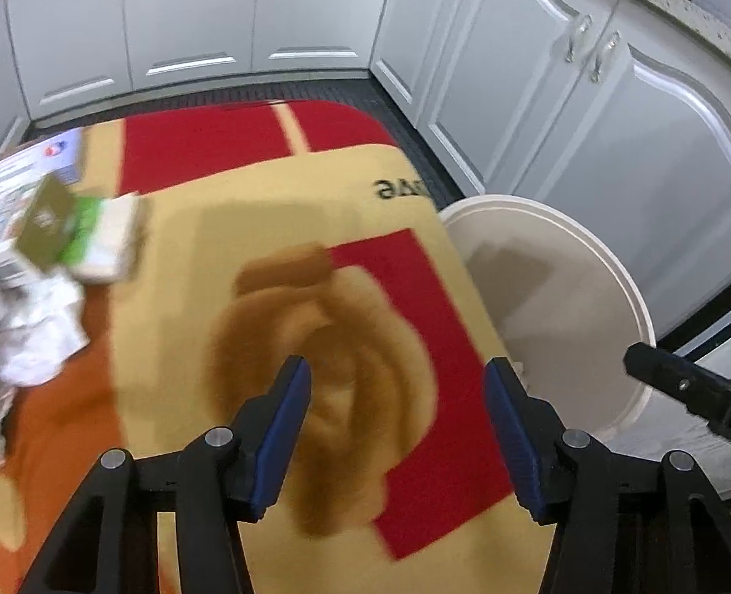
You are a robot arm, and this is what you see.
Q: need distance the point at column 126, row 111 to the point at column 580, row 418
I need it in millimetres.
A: 1531 millimeters.
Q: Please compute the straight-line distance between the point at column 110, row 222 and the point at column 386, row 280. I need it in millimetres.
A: 158 millimeters.
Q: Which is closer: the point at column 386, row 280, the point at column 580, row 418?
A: The point at column 386, row 280.
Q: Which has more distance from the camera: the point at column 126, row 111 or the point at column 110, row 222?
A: The point at column 126, row 111.
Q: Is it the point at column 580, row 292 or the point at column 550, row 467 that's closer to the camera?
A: The point at column 550, row 467.
